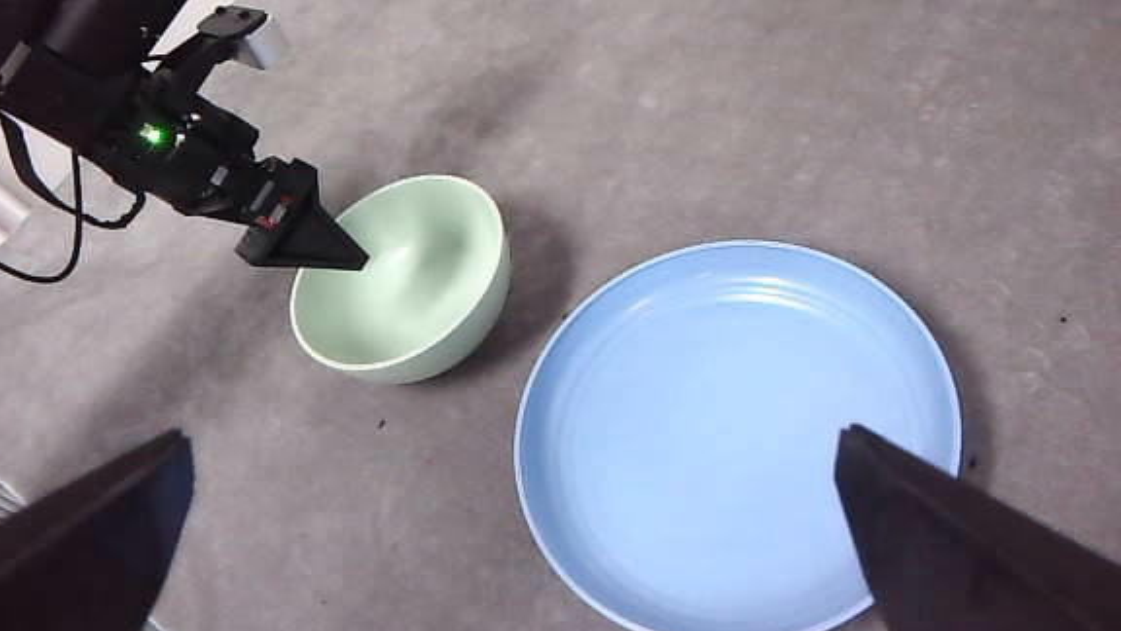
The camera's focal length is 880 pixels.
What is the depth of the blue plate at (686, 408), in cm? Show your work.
Real size ≈ 19.5 cm
Edge pixels: (615, 619), (844, 264)
Size in pixels = √((844 - 615)² + (619 - 264)²) = 422 px
Distance = focal length × real size / size in pixels = 880 × 19.5 / 422 = 40.7 cm
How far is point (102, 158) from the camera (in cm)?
42.8
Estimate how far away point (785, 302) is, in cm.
44.2
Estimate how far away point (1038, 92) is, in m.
0.47
